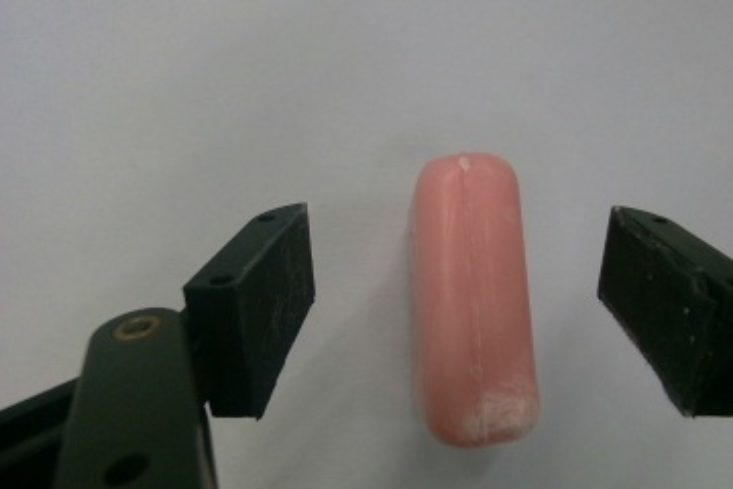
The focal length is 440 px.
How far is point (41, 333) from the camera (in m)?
0.15
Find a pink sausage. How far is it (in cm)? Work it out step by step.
Position in the image: (471, 300)
Endpoints: (455, 156), (482, 444)
Apparent span = √((482 - 455)² + (444 - 156)²) = 289 px
Real span ≈ 7.6 cm
Depth = focal length · real span / apparent span = 440 · 7.6 / 289 = 11.6 cm
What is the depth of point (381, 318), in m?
0.16
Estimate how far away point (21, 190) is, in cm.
16.1
